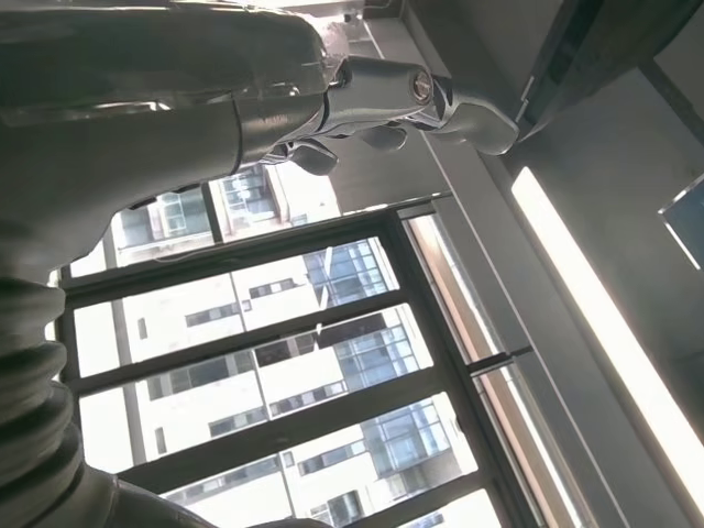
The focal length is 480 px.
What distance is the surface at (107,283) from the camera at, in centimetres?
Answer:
332.5 centimetres
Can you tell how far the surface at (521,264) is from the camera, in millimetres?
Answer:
2929 millimetres
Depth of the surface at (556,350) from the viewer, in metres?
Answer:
2.610 metres
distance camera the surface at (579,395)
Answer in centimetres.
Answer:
246.5 centimetres
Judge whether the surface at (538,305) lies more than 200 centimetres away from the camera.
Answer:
yes
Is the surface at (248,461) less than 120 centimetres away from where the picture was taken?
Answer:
no
